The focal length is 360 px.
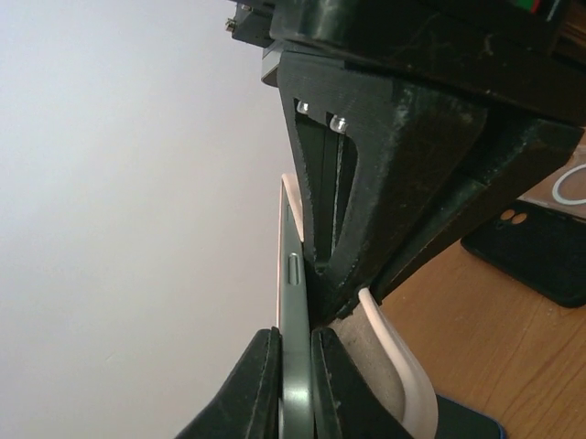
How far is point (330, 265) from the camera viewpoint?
0.334ft

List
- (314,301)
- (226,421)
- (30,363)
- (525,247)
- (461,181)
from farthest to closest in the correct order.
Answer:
(30,363) > (525,247) > (314,301) > (461,181) > (226,421)

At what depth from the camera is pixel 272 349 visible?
3.17 inches

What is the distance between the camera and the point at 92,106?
50.9 centimetres

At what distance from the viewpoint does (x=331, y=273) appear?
101mm

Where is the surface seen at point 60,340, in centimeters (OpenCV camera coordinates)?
(-33.8, 17.7, 52.3)

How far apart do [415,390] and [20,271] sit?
582mm

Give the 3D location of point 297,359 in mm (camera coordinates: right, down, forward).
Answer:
(2, 32, 83)

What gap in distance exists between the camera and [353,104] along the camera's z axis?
0.07m

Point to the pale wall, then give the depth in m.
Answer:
(138, 183), 0.539 m

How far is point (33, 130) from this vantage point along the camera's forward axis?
488 millimetres

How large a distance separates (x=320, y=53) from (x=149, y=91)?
526 millimetres

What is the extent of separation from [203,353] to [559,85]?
2.016ft

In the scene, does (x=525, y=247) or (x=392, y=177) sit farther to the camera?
(x=525, y=247)

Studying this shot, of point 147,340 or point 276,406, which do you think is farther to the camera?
point 147,340

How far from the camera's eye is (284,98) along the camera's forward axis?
0.349ft

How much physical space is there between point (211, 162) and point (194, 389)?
1.237ft

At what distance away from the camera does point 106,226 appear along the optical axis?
0.53m
